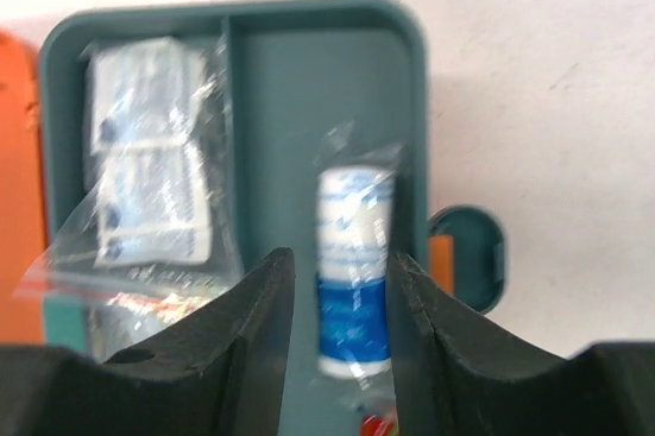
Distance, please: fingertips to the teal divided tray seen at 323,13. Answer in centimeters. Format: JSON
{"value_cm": 10.4}

